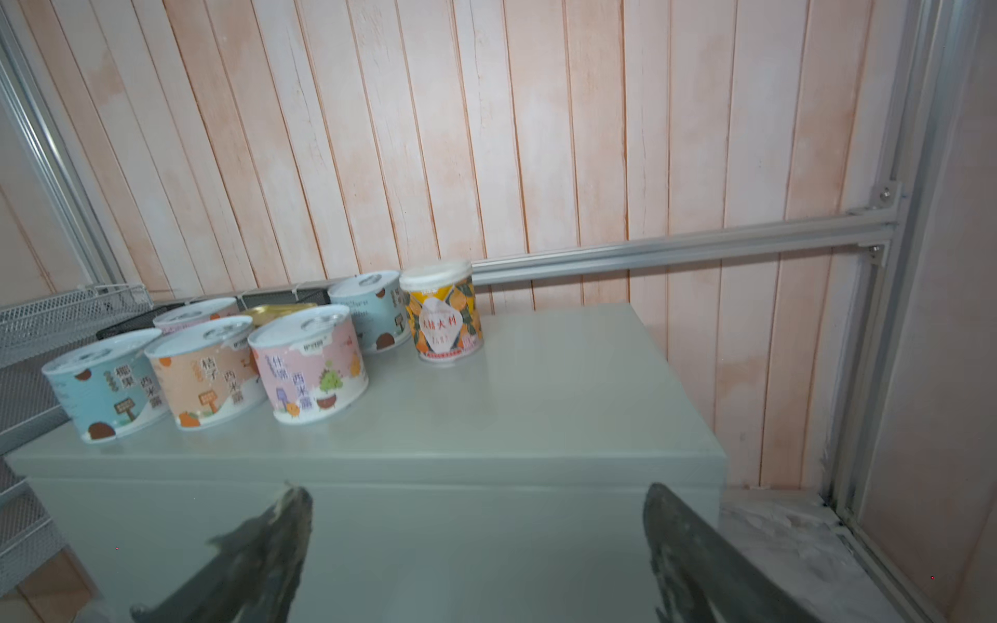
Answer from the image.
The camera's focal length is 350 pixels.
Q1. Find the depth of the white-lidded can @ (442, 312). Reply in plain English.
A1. Looking through the camera, the white-lidded can @ (442, 312) is about 11.5 inches away.

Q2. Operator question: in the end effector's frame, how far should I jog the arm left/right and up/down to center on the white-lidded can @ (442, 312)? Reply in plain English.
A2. The alignment correction needed for the white-lidded can @ (442, 312) in the gripper frame is 0.9 inches left and 1.9 inches down.

